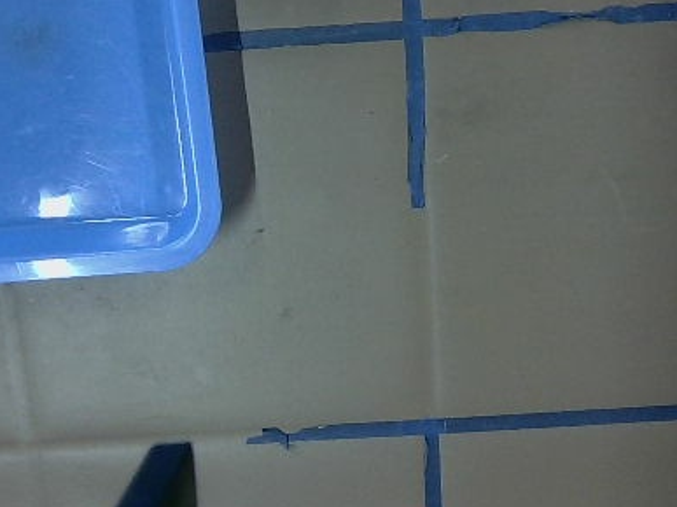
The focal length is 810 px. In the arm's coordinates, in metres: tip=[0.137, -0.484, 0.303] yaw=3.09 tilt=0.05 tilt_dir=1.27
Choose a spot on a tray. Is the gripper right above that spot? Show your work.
Tray: pixel (175, 63)
Spot straight below the gripper: (407, 191)
Offset right in the image ≈ -0.125 m
Offset up in the image ≈ 0.076 m
Image right, in the arm's axes = (cos(yaw), sin(yaw)) = (cos(3.09), sin(3.09)) = (-0.999, 0.052)
Image up, in the arm's axes = (-sin(yaw), cos(yaw)) = (-0.052, -0.999)
Move = offset right × image right + offset up × image up = -0.125 × (-0.999, 0.052) + 0.076 × (-0.052, -0.999) = (0.121, -0.082) m
Target = tip + move = (0.137, -0.484) + (0.121, -0.082) = (0.258, -0.566) m
Distance to move = √(0.121² + (-0.082)²) = 0.146 m
Lined up (within 0.02 m)? 0.146 ≥ 0.02, so no
